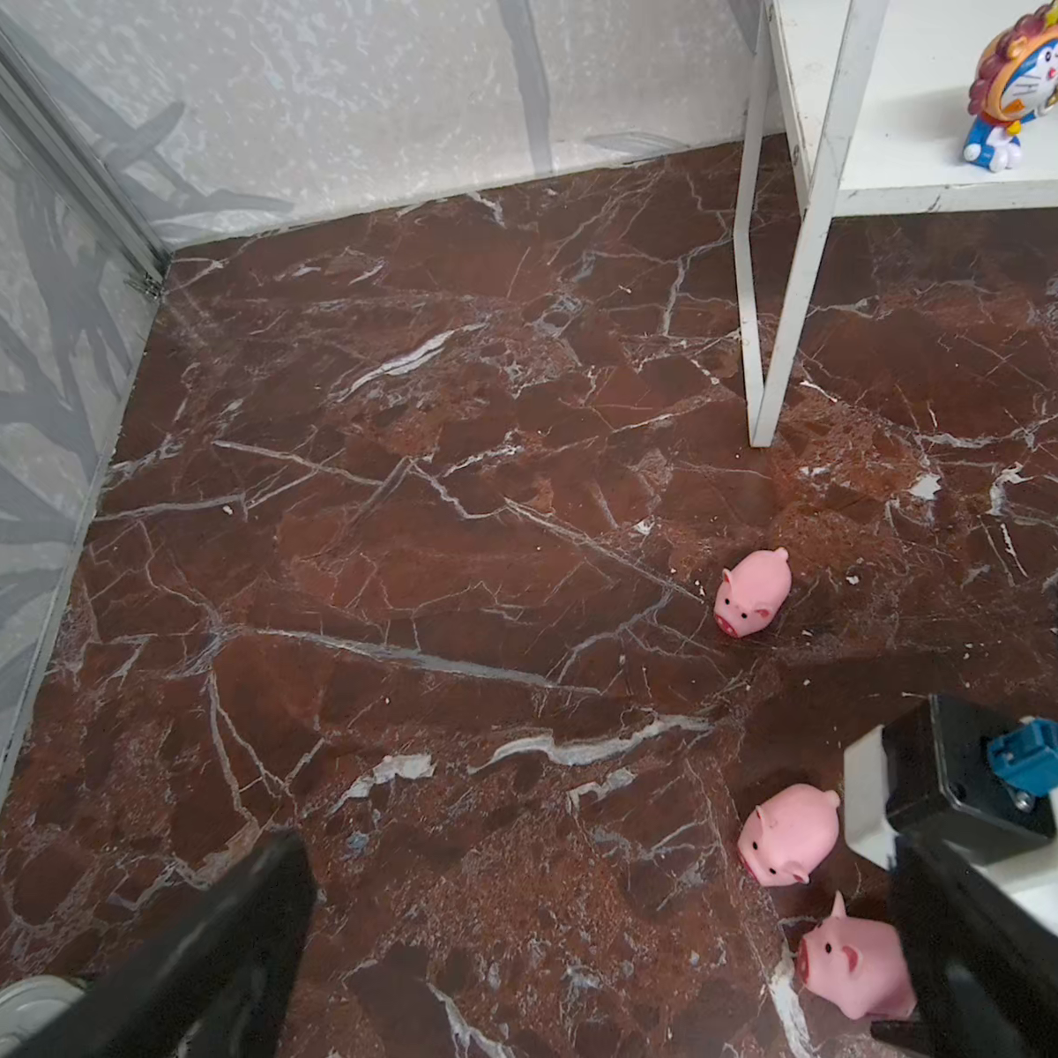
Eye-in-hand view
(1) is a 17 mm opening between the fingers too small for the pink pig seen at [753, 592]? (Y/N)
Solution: Y.
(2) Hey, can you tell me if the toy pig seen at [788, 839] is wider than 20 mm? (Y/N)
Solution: Y.
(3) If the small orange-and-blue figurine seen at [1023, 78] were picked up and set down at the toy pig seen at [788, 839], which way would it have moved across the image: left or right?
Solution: Left.
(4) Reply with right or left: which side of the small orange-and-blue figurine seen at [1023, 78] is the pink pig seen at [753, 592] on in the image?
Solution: Left.
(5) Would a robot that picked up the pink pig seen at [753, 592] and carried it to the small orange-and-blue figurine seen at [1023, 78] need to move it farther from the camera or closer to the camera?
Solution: Closer.
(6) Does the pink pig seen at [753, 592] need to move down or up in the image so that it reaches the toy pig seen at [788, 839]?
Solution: Down.
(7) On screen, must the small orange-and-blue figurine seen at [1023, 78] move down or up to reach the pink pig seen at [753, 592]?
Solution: Down.
